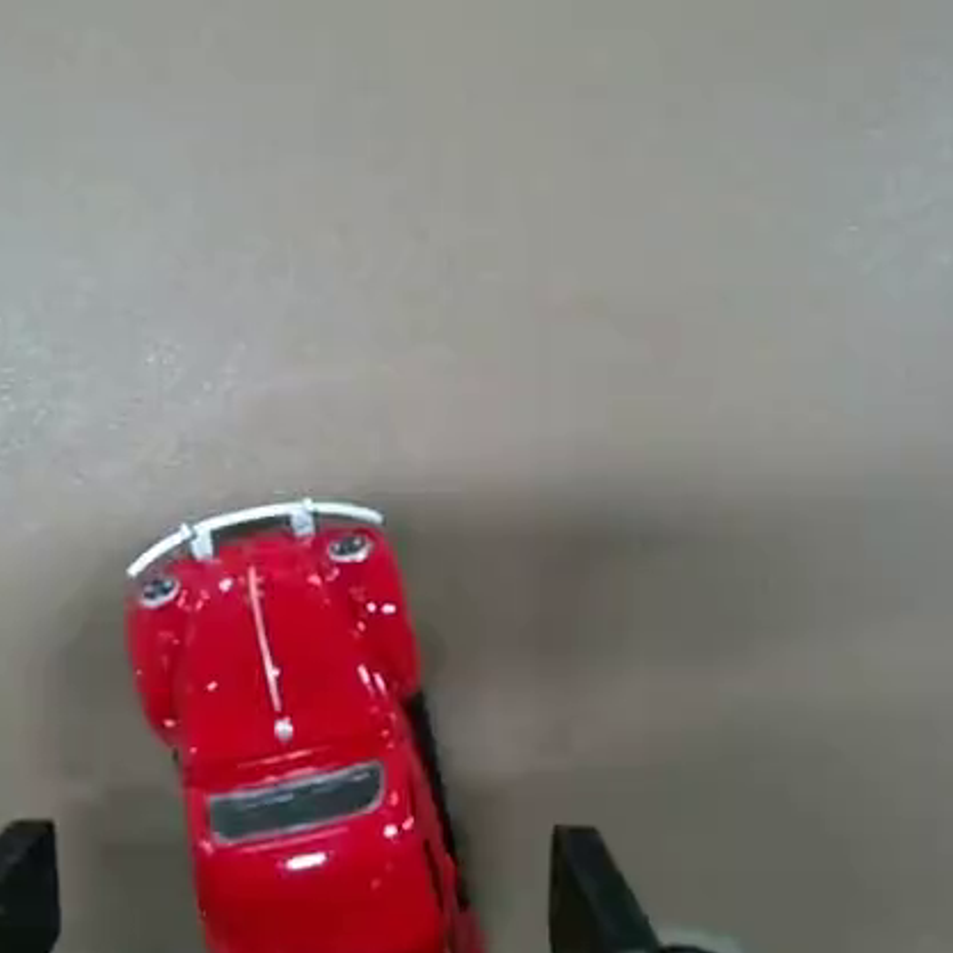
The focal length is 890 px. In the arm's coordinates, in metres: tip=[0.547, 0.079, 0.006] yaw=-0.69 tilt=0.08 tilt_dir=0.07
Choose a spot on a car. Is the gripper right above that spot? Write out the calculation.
Car: pixel (300, 821)
Going straight down, the gripper lands at: (309, 841)
Gap right in the picture ≈ -0.001 m
Gap up in the picture ≈ 0.015 m
Picture right, in the arm's axes = (cos(yaw), sin(yaw)) = (cos(-0.69), sin(-0.69)) = (0.771, -0.637)
Picture up, in the arm's axes = (-sin(yaw), cos(yaw)) = (0.637, 0.771)
Move = gap right × picture right + gap up × picture up = -0.001 × (0.771, -0.637) + 0.015 × (0.637, 0.771) = (0.009, 0.012) m
Goal = tip + move = (0.547, 0.079) + (0.009, 0.012) = (0.556, 0.091) m
Length of the move = √(0.009² + 0.012²) = 0.015 m
Lined up (within 0.02 m)? 0.015 < 0.02, so yes
